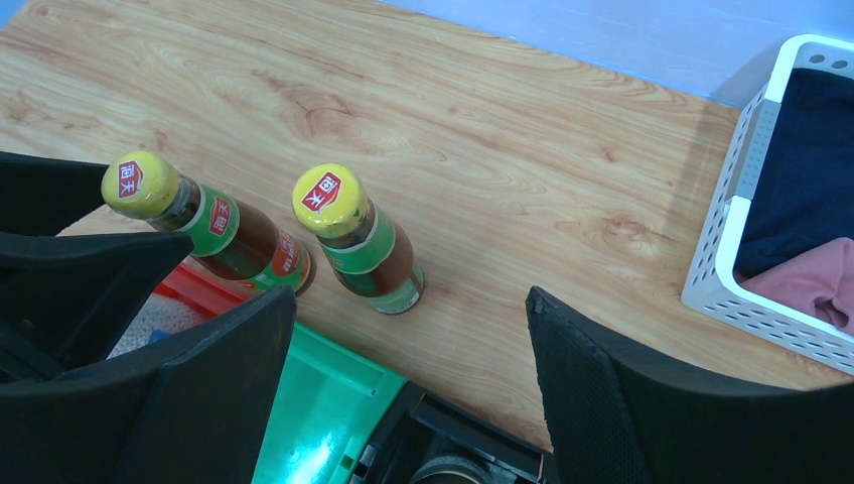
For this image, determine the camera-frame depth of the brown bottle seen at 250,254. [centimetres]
28.0 centimetres
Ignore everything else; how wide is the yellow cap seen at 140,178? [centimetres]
3.3 centimetres
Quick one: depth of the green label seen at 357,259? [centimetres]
22.8 centimetres
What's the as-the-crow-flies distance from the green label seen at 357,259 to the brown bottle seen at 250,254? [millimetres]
93 millimetres
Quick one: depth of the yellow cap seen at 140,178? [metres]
0.204 metres
